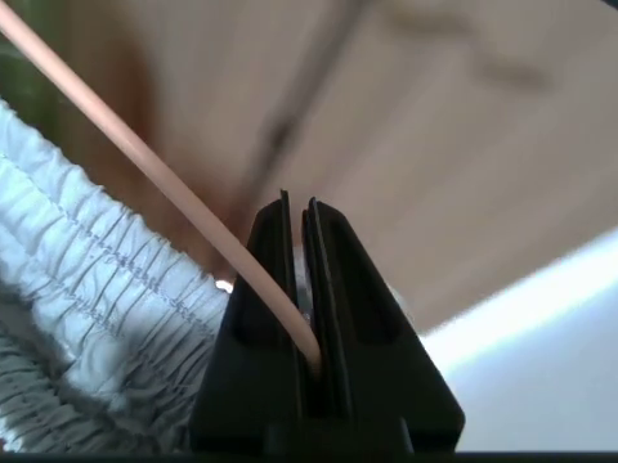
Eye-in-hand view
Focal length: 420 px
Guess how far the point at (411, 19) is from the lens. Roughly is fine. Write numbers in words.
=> Sixty-seven centimetres.
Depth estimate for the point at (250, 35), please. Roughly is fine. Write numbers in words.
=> Sixty-six centimetres.
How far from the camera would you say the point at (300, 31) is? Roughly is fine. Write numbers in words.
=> Sixty-six centimetres.
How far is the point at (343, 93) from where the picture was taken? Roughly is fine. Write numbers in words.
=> Seventy-six centimetres.
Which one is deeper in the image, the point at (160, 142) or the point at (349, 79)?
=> The point at (160, 142).
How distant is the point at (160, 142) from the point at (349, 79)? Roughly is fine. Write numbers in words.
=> Forty-one centimetres.
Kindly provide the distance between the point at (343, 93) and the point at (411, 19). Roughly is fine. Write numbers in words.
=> Sixteen centimetres.
